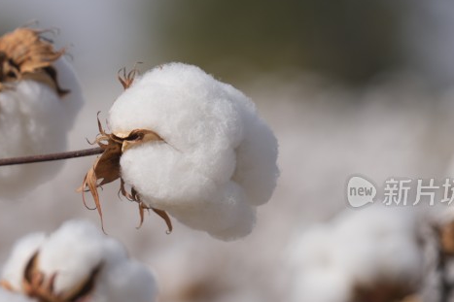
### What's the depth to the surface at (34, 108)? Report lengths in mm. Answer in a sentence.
The surface at (34, 108) appears at a camera distance of 633 millimeters.

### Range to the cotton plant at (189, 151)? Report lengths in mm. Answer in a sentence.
The depth of the cotton plant at (189, 151) is 565 millimeters.

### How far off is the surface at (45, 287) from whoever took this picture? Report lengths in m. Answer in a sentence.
The range from the camera to the surface at (45, 287) is 0.633 meters.

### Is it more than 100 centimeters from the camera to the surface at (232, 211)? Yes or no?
no

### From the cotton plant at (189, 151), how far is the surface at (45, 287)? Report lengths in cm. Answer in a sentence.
The Euclidean distance from the cotton plant at (189, 151) to the surface at (45, 287) measures 10.5 centimeters.

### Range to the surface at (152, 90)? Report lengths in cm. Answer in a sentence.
The depth of the surface at (152, 90) is 57.0 centimeters.

